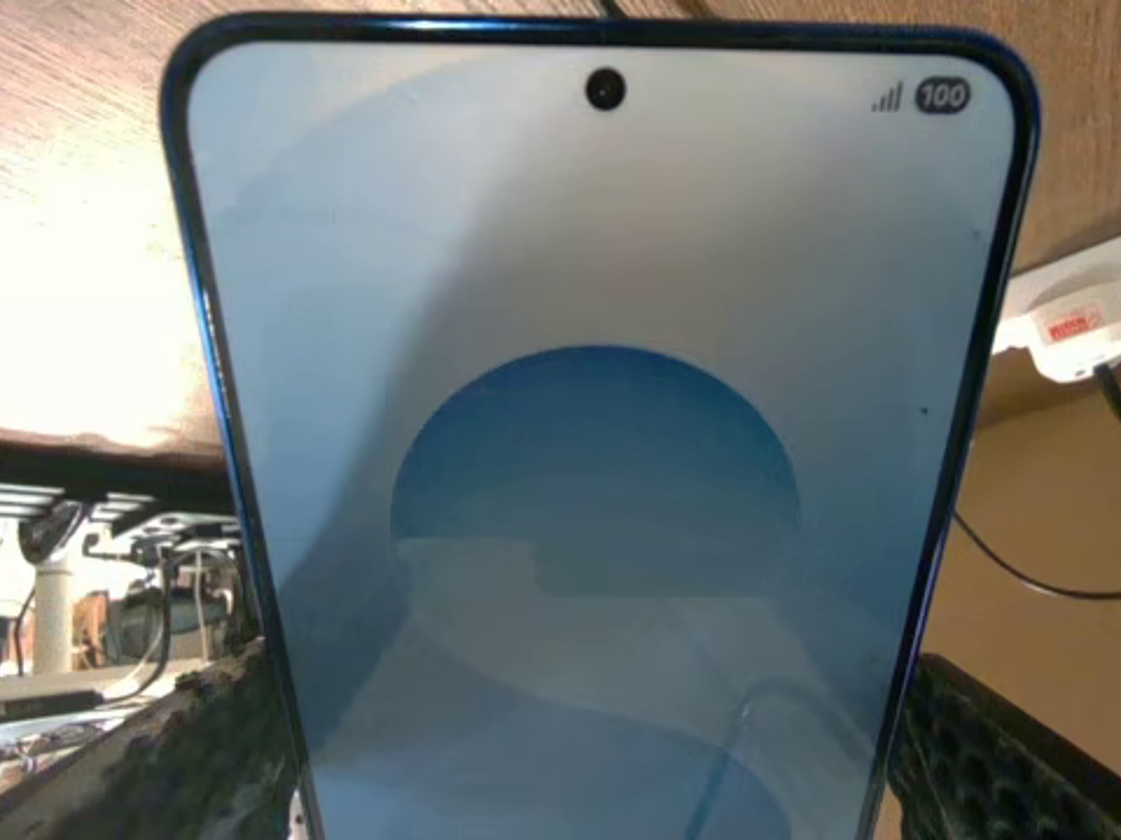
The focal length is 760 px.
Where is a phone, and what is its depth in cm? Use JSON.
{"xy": [601, 253], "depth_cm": 6.9}
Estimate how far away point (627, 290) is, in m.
0.071
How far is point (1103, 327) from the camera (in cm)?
39.1
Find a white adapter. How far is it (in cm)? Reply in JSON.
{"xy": [1068, 318], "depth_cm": 40.2}
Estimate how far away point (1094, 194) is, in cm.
35.9
